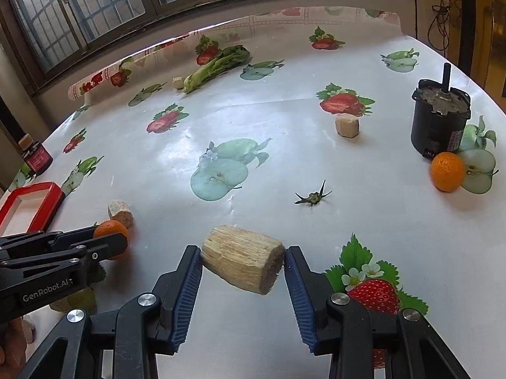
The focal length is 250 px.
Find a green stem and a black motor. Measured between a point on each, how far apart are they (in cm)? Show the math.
Green stem: pixel (313, 196), depth ≈ 20.4 cm
Black motor: pixel (439, 122), depth ≈ 16.3 cm
Offset in the image plane ≈ 13.2 cm
Depth offset = 20.4 − 16.3 = 4.1 cm
Total distance = √(offset in the image plane² + depth offset²) = √(13.2² + 4.1²) = 13.8 cm
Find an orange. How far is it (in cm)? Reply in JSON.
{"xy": [110, 231], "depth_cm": 19.7}
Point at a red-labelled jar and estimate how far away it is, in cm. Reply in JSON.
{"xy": [36, 157], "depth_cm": 39.8}
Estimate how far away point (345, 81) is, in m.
0.326
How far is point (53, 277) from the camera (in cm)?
10.4
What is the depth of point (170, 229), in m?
0.221
